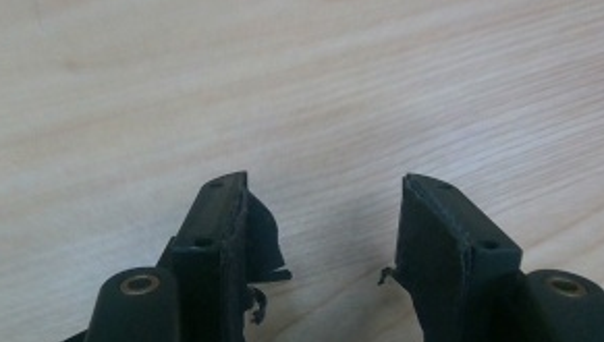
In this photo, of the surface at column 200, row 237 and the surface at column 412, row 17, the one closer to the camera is the surface at column 200, row 237.
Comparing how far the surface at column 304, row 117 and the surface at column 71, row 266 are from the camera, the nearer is the surface at column 71, row 266.
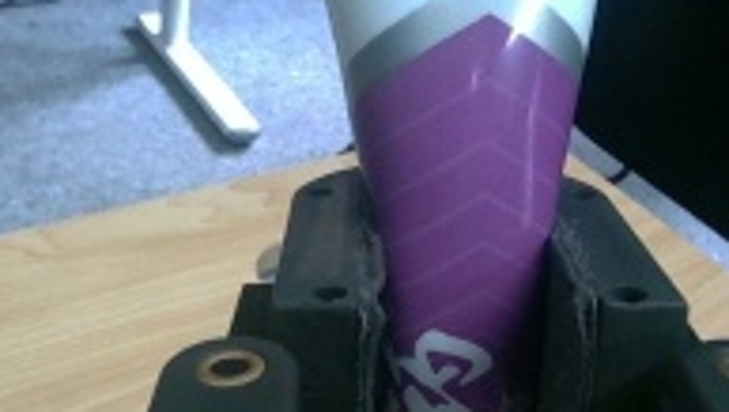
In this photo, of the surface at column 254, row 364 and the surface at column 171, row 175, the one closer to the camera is the surface at column 254, row 364.
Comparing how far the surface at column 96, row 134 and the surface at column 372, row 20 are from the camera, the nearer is the surface at column 372, row 20.
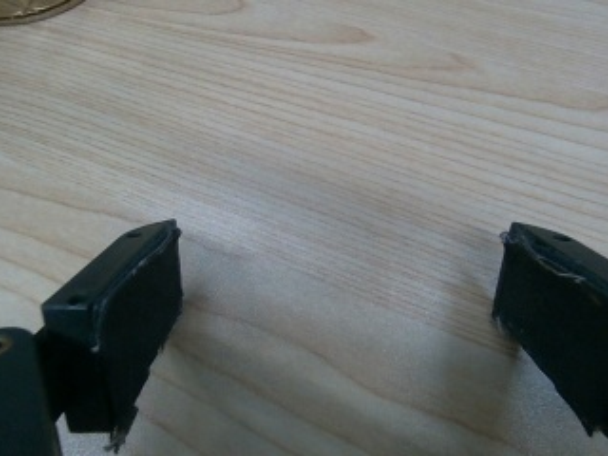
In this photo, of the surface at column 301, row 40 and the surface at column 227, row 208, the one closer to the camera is the surface at column 227, row 208.
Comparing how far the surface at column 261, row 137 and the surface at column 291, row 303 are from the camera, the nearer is the surface at column 291, row 303.
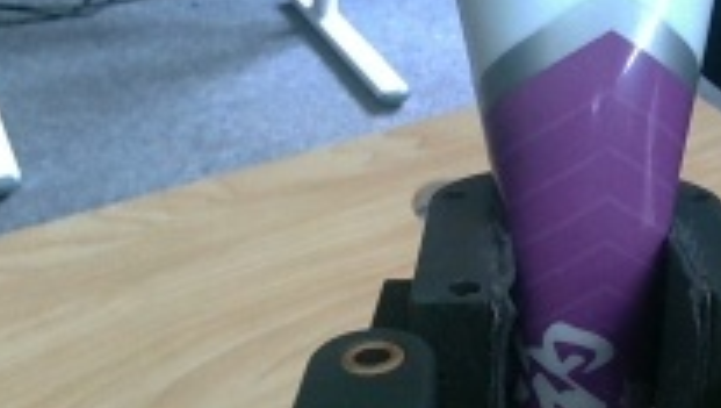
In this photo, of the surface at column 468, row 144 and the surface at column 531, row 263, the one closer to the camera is the surface at column 531, row 263.
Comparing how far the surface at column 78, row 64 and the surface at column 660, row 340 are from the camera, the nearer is the surface at column 660, row 340.
